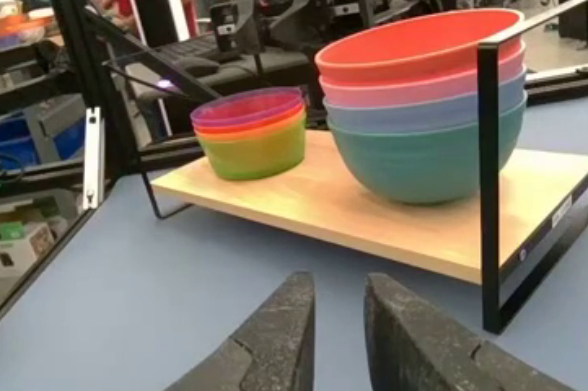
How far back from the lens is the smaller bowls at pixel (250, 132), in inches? 20.2 inches
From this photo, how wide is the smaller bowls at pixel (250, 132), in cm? 10.7 centimeters
